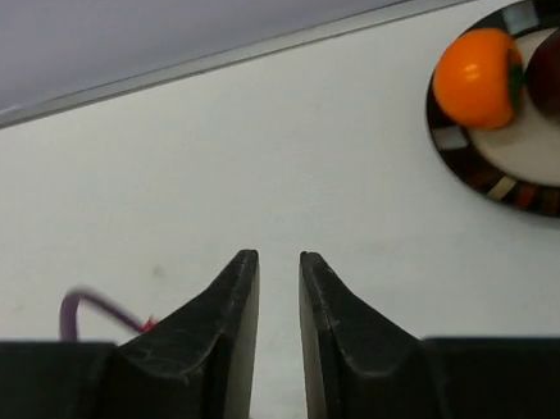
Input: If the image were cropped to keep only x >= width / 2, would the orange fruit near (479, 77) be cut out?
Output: No.
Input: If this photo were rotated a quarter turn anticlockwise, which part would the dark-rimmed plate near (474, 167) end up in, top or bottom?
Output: Top.
